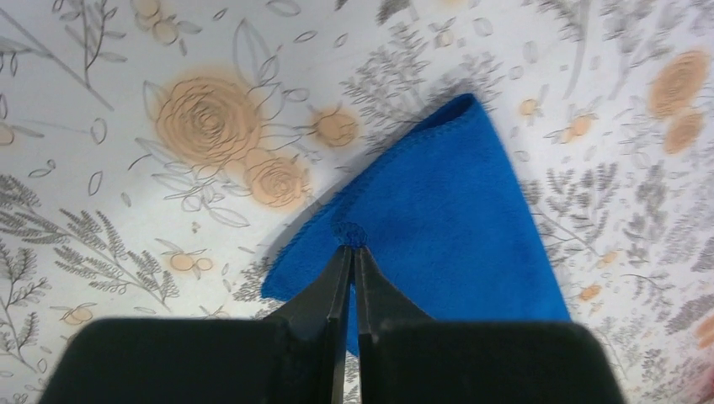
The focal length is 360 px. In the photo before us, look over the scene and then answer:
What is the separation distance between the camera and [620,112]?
214mm

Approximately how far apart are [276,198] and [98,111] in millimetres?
82

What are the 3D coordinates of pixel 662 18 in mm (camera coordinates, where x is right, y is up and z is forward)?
(160, 98, 189)

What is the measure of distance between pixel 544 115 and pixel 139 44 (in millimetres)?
198

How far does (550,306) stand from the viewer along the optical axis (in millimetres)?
284

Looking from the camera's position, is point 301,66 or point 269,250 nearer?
point 301,66

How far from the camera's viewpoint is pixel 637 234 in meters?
0.283

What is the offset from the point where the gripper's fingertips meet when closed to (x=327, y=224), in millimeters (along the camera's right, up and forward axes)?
(-14, 9, 45)

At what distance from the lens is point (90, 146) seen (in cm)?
14.8

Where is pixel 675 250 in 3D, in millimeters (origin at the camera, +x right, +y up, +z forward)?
(274, -39, 310)

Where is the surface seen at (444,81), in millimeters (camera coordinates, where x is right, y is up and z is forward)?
(42, 60, 175)

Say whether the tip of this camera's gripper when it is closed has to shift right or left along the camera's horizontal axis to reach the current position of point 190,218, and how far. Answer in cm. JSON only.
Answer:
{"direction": "left", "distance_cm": 8.0}

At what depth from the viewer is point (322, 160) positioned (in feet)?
0.589

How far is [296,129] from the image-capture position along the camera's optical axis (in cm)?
16.8

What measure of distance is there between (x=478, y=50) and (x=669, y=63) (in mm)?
126

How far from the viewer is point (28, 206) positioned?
154mm

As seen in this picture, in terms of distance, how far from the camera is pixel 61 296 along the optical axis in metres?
0.180

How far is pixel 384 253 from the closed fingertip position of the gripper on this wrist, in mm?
66

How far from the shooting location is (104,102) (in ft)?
0.466

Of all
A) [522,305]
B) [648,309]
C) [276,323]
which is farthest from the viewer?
[648,309]

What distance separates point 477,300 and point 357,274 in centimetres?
17.2

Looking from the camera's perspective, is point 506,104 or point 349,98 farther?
point 506,104

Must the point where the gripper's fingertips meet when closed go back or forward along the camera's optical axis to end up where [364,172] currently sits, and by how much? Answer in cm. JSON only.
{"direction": "forward", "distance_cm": 3.9}

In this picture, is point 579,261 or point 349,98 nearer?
point 349,98

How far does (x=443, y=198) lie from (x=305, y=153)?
81 millimetres

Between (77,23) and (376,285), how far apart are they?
5.47 inches

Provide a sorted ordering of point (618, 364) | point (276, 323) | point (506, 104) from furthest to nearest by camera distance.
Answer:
point (618, 364)
point (506, 104)
point (276, 323)
